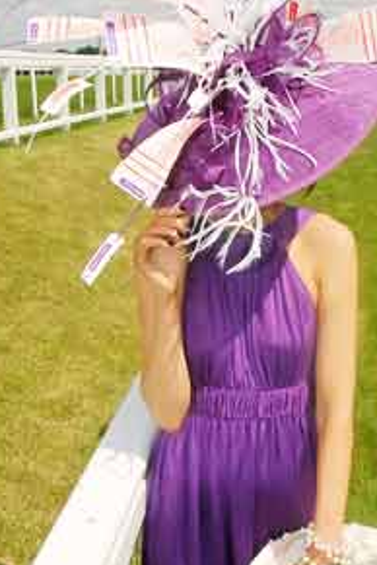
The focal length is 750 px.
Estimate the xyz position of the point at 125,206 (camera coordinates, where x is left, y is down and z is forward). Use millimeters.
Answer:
(663, -795, 8132)

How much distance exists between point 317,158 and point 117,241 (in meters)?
0.39

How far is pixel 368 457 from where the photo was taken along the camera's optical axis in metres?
4.00

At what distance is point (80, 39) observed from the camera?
4.46 feet

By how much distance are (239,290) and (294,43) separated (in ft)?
1.53

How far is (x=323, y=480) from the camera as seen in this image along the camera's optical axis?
155cm

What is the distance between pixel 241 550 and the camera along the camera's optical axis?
1603 millimetres

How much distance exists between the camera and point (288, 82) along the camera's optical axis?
4.57 ft

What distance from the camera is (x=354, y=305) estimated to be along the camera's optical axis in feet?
5.08

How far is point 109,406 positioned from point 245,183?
302 centimetres

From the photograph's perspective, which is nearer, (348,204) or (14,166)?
(14,166)

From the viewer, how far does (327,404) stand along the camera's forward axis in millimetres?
1556

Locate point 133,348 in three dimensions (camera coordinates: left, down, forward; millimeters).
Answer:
(363, 439, 4962)

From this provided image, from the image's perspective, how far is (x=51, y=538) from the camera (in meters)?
1.27

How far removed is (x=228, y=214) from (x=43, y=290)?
13.5 ft

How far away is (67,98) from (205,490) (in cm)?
84

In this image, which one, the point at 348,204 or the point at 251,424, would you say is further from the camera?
the point at 348,204

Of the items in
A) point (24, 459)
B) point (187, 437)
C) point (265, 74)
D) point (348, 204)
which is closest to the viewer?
point (265, 74)

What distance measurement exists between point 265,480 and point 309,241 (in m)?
0.52

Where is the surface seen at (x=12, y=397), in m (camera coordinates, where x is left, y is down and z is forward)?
(0.92, 0.60, 3.95)

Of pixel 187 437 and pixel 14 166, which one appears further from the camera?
pixel 14 166

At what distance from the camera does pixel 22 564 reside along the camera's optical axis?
290 cm

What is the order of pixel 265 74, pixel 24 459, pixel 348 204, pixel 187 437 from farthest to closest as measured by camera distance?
pixel 348 204 > pixel 24 459 > pixel 187 437 > pixel 265 74
